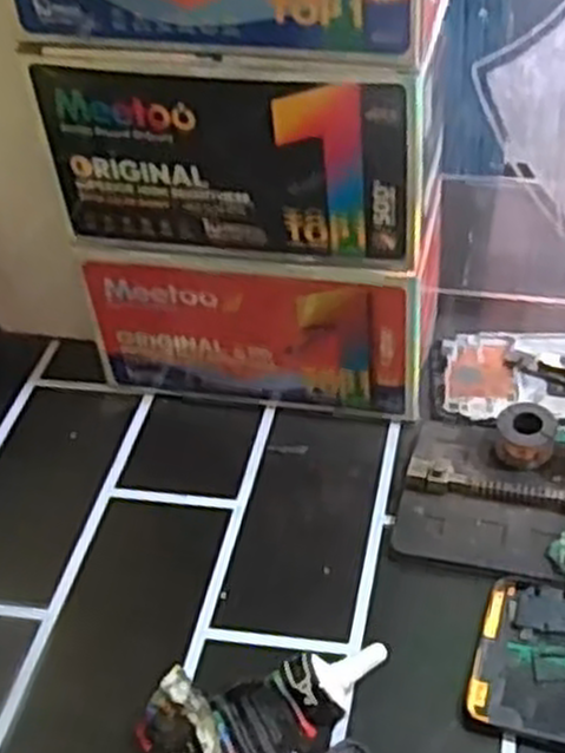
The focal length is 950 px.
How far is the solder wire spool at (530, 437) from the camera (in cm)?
49.0
